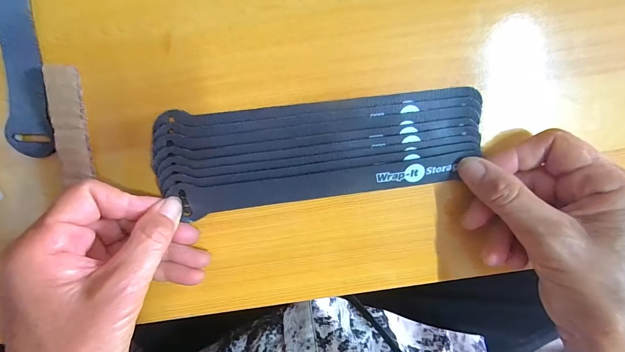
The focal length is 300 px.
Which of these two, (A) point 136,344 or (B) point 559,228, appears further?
(A) point 136,344

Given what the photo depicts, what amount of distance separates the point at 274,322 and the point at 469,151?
0.20 meters

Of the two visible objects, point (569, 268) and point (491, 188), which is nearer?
point (569, 268)

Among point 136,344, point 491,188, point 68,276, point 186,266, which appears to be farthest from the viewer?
point 136,344

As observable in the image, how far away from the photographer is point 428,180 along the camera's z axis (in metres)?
0.20

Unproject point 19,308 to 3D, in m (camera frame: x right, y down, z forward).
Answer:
(-0.131, 0.059, 0.136)

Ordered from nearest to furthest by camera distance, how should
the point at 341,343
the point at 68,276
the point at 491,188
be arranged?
the point at 68,276 → the point at 491,188 → the point at 341,343

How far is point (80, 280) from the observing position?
148 millimetres

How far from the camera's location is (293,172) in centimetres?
18.8

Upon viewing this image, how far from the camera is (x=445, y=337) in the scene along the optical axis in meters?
0.29

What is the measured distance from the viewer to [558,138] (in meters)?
0.17

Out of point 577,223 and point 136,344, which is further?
point 136,344

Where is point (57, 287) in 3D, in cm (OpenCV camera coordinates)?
(-11.8, 5.1, 14.1)

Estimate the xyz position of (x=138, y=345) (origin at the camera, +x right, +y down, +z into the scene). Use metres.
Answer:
(-0.201, 0.195, 0.351)

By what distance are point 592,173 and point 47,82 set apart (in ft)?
1.02

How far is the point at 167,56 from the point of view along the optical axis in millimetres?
185

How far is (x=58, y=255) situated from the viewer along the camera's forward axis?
0.486 ft

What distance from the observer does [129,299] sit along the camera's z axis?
15.2 centimetres

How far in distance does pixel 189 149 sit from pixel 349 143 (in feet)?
0.33

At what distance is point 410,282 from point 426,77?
137 millimetres

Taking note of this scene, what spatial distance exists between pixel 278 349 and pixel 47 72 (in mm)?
242

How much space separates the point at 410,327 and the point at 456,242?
13.1 centimetres

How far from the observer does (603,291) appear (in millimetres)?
141
